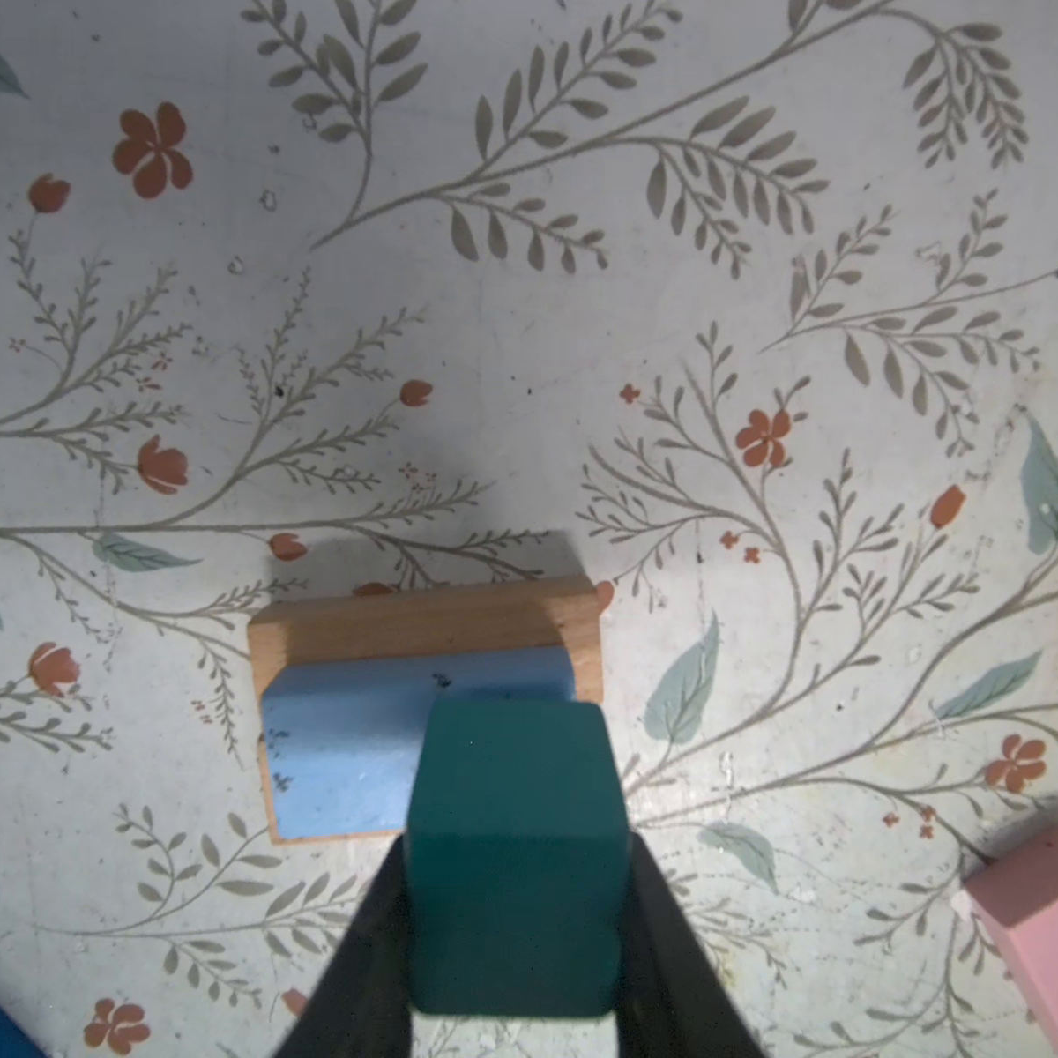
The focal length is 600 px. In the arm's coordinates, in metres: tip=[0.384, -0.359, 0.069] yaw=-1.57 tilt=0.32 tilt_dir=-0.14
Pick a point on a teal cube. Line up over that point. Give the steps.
Teal cube: at (516, 813)
Spot straight below the gripper: (509, 873)
Error right in the picture ≈ 0.000 m
Error up in the picture ≈ 0.017 m
Picture right, in the arm's axes = (cos(yaw), sin(yaw)) = (cos(-1.57), sin(-1.57)) = (0.001, -1.000)
Picture up, in the arm's axes = (-sin(yaw), cos(yaw)) = (1.000, 0.001)
Move = error right * picture right + error up * picture up = 0.000 * (0.001, -1.000) + 0.017 * (1.000, 0.001) = (0.017, 0.000) m
New position = tip + move = (0.384, -0.359) + (0.017, 0.000) = (0.401, -0.359) m
Length of the move = sqrt(0.017^2 + 0.000^2) = 0.017 m
Lined up to begin with (within 0.02 m)? 0.017 < 0.02, so yes
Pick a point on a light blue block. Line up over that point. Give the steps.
Light blue block: at (346, 714)
Spot straight below the gripper: (509, 873)
Error right in the picture ≈ -0.030 m
Error up in the picture ≈ 0.015 m
Picture right, in the arm's axes = (cos(yaw), sin(yaw)) = (cos(-1.57), sin(-1.57)) = (0.001, -1.000)
Picture up, in the arm's axes = (-sin(yaw), cos(yaw)) = (1.000, 0.001)
Move = error right * picture right + error up * picture up = -0.030 * (0.001, -1.000) + 0.015 * (1.000, 0.001) = (0.015, 0.030) m
New position = tip + move = (0.384, -0.359) + (0.015, 0.030) = (0.399, -0.329) m
Length of the move = sqrt(0.015^2 + 0.030^2) = 0.034 m
Lined up to begin with (within 0.02 m)? 0.034 >= 0.02, so no
